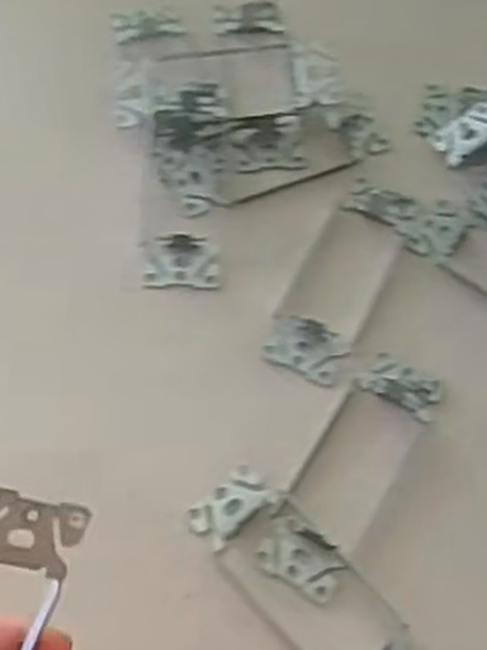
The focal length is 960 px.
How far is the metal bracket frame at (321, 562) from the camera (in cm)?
37.8
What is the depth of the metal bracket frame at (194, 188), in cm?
43.1
